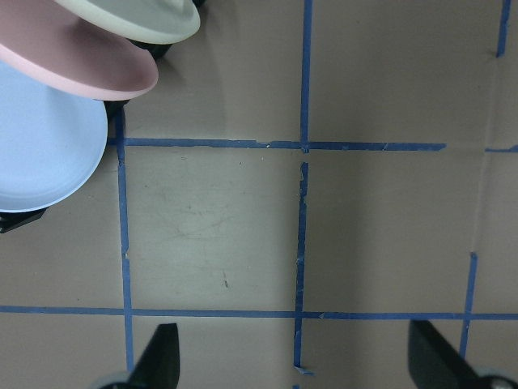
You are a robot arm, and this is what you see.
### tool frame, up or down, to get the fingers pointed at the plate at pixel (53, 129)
Move up.

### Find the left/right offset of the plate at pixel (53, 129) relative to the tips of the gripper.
Probably 27.4 cm to the left.

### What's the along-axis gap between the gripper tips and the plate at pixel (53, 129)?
Around 31.8 cm to go.

